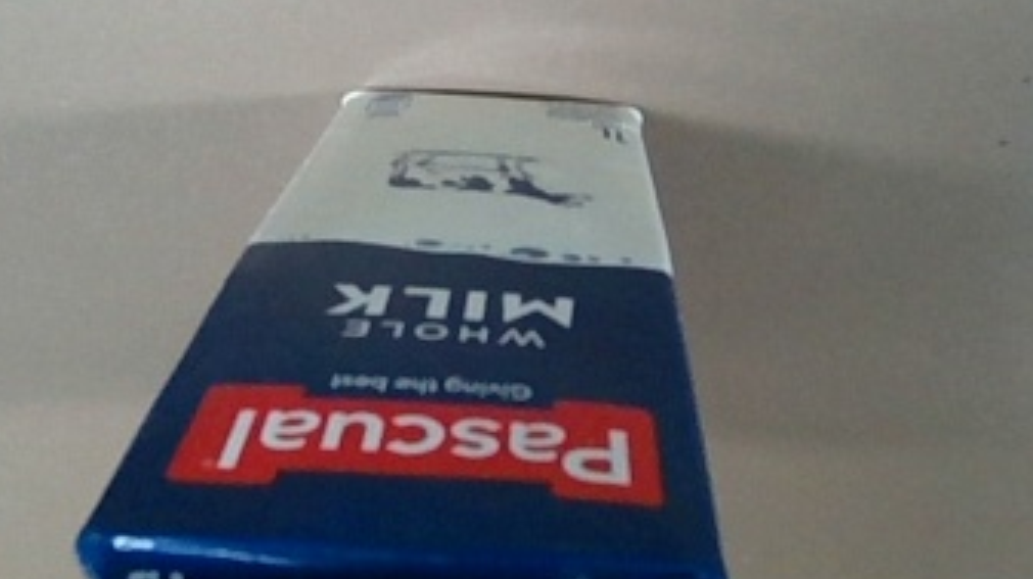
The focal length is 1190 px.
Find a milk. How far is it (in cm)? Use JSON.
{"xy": [439, 384], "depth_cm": 15.7}
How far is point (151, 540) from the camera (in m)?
0.126
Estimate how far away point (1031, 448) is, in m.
0.332
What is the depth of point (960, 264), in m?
0.312
